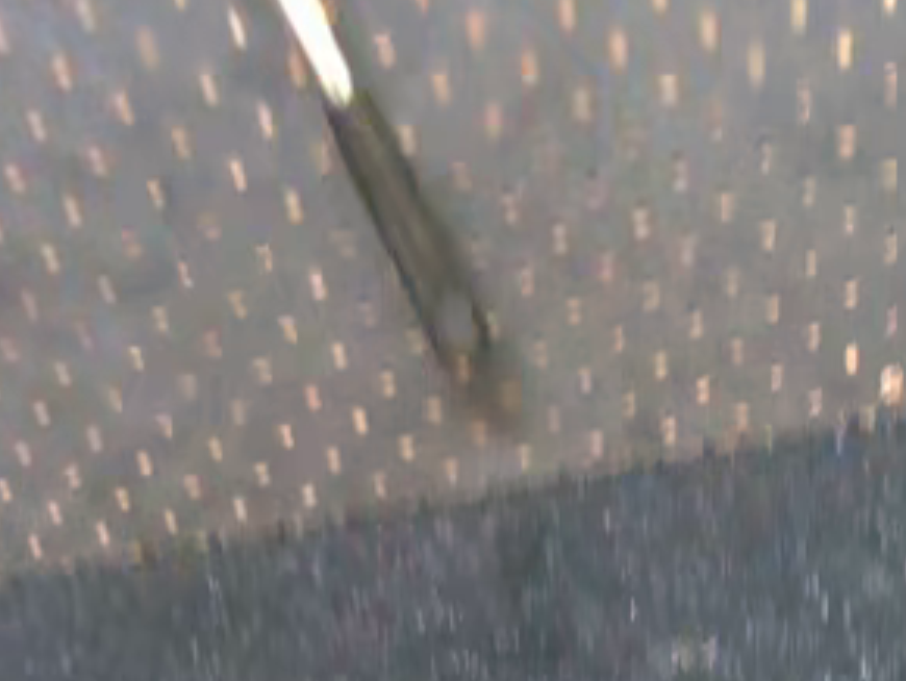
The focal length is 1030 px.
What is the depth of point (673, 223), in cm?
31.4
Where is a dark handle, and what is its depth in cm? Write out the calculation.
Pixel: (420, 248)
Edges: (349, 98), (474, 357)
Size in pixels = √((474 - 349)² + (357 - 98)²) = 288 px
Real size ≈ 8.9 cm
Depth = focal length · real size / size in pixels = 1030 · 8.9 / 288 = 31.8 cm
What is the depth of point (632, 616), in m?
0.311
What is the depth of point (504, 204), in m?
0.309
